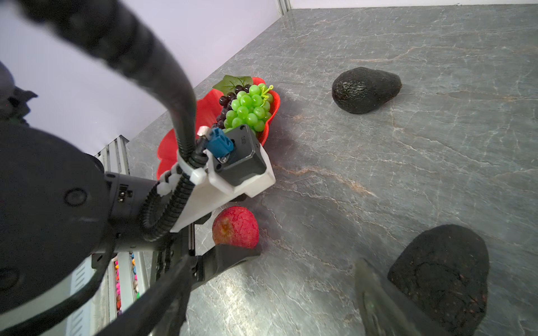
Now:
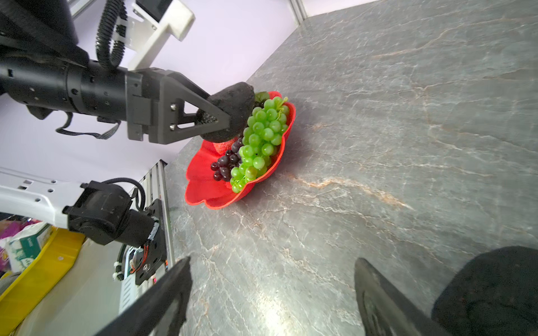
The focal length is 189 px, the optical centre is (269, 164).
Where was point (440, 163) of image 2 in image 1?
[400, 159]
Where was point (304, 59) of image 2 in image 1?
[287, 51]
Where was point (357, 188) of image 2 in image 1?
[331, 177]
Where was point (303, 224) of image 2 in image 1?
[281, 207]
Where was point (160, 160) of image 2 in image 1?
[120, 136]
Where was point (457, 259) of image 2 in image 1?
[407, 236]
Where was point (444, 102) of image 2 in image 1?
[406, 109]
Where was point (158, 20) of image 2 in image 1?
moved
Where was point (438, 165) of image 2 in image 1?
[398, 161]
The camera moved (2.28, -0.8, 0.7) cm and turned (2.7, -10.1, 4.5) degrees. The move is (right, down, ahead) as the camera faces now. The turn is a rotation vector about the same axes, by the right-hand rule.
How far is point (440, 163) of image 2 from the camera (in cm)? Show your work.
In image 1: (400, 159)
Lens distortion: small
With the camera's turn undone = (400, 159) rotated by (-2.7, 10.1, -4.5) degrees = (456, 155)
Shift in x = 456 - 440 = 16 px
Pixels from centre = 456 - 269 = 187 px
Depth = (focal length × move right - pixels from centre × move ahead) / shift = (189 × 2.28 - 187 × 0.7) / 16 = (430.92 - 130.9) / 16 = 300.02 / 16 = 18.8 cm
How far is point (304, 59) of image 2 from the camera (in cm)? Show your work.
In image 1: (287, 51)
Lens distortion: small, but non-square pixels can throw off triangulation
Depth by eye ≈ 49.9 cm
